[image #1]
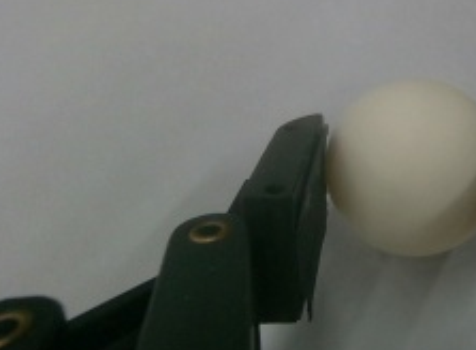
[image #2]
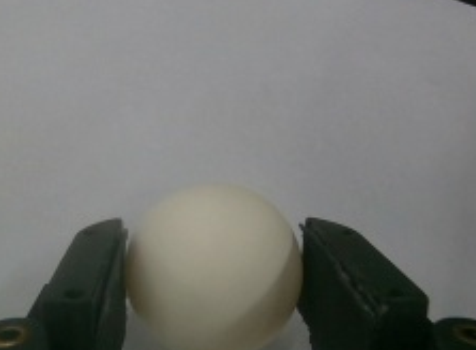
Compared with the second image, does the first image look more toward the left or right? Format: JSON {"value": "left"}
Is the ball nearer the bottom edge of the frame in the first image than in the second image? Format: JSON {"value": "no"}
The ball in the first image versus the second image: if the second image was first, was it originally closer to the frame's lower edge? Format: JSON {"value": "yes"}
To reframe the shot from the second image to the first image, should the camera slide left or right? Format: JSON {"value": "left"}
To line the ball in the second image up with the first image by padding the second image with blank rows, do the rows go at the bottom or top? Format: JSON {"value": "bottom"}
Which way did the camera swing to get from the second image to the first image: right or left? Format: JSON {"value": "left"}
